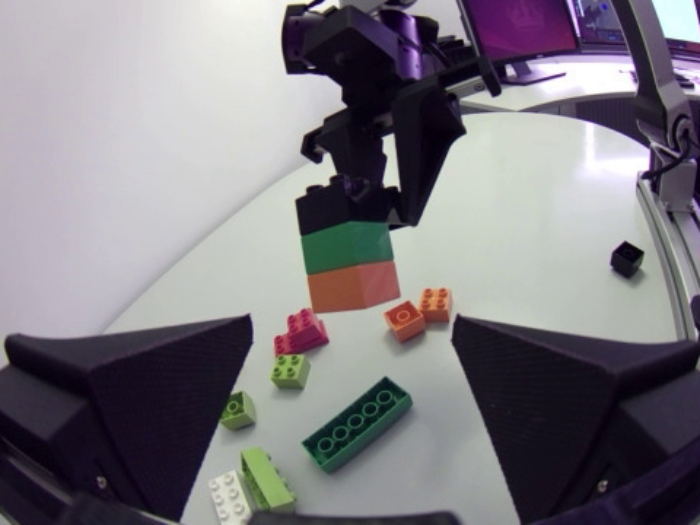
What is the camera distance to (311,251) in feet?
0.517

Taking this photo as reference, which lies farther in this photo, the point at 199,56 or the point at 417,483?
the point at 199,56

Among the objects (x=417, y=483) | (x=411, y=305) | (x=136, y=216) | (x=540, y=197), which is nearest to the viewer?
(x=417, y=483)

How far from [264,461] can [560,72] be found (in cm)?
169.2

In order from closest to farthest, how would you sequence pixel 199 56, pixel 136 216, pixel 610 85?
pixel 136 216 < pixel 199 56 < pixel 610 85

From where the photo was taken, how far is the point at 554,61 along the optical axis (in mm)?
1322

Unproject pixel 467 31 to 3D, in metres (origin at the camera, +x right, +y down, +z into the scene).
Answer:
(0.436, -0.838, 0.943)

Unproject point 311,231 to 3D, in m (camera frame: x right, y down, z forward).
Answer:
(-0.018, -0.015, 0.156)

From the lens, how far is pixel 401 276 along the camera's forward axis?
0.415 m

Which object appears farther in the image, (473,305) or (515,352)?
(473,305)

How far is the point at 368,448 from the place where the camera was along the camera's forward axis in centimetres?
24.8

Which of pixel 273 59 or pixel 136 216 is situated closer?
pixel 136 216

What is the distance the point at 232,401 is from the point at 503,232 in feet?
1.279

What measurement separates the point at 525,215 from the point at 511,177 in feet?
0.427

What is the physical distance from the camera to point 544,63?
133.5 cm

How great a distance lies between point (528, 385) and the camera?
0.068 meters

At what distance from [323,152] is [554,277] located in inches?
11.01

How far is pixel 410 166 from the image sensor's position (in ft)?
0.585

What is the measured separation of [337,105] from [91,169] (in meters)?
0.905

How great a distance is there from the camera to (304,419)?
290 mm

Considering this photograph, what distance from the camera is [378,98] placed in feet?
0.687

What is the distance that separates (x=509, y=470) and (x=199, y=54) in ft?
3.069

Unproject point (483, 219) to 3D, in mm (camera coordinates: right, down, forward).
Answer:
(195, -61, 455)
